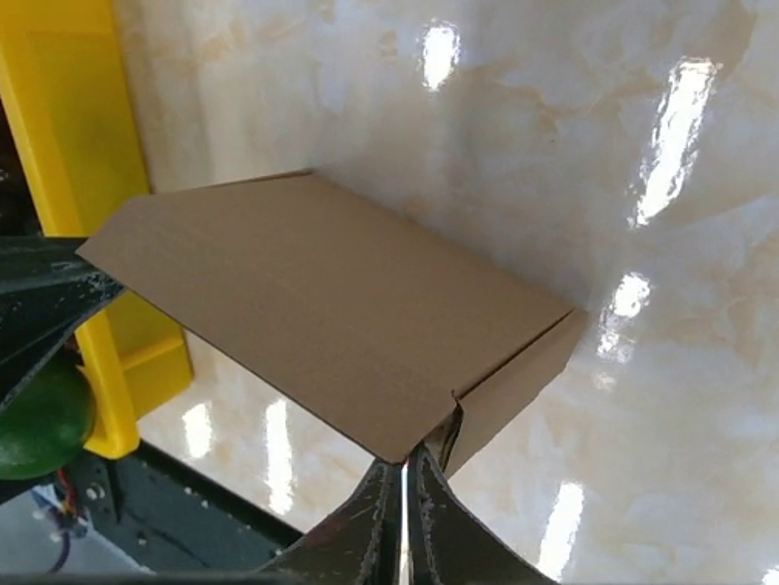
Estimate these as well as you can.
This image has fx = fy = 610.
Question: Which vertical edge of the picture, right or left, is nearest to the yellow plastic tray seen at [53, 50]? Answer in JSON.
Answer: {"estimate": "left"}

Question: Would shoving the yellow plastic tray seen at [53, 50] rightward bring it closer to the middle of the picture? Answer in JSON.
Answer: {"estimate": "yes"}

